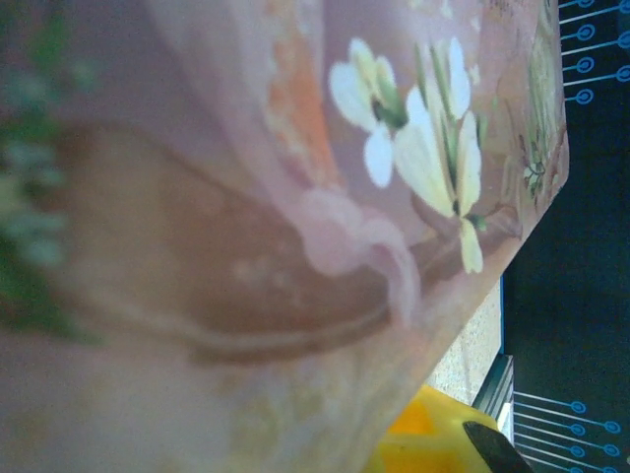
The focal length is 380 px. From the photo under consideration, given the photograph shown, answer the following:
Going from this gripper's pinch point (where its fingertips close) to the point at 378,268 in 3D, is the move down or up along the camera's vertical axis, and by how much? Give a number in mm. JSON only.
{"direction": "up", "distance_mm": 29}

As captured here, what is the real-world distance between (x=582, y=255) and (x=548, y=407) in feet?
0.78

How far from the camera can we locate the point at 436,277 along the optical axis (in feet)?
0.24

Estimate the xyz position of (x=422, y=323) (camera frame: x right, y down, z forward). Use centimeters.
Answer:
(1.9, 1.6, 6.9)

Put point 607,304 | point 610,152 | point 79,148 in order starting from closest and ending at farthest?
point 79,148, point 610,152, point 607,304

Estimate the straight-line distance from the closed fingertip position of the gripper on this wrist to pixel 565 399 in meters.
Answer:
0.62

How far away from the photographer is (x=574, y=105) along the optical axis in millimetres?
477

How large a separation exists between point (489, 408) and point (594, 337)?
0.585 ft

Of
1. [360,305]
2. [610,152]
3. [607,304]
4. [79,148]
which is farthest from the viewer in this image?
[607,304]

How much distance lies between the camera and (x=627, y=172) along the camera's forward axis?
46.0 cm

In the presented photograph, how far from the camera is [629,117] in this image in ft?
1.47

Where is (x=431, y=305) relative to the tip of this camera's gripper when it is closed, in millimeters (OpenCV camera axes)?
(20, -21, -22)

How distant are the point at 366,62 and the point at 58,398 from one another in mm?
59

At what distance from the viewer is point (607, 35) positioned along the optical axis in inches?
17.55

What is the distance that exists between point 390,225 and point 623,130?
54.4 centimetres

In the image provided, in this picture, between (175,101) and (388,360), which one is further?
(388,360)

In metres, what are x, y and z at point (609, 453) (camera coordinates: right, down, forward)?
(0.413, 0.305, 0.533)

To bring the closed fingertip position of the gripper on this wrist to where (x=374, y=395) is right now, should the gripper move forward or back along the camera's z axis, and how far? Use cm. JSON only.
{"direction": "back", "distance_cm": 3.5}

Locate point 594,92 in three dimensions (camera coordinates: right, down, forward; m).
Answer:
(0.341, -0.175, 0.463)

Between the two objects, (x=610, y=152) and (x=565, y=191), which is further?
(x=565, y=191)

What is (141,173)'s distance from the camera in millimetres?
39

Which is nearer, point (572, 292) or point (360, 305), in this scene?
point (360, 305)

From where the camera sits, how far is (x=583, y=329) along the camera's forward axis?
522 millimetres

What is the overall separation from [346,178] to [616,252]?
571 millimetres

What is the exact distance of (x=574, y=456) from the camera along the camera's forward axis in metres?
0.56

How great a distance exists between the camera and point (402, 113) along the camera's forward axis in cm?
6.8

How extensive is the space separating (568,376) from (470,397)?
238 millimetres
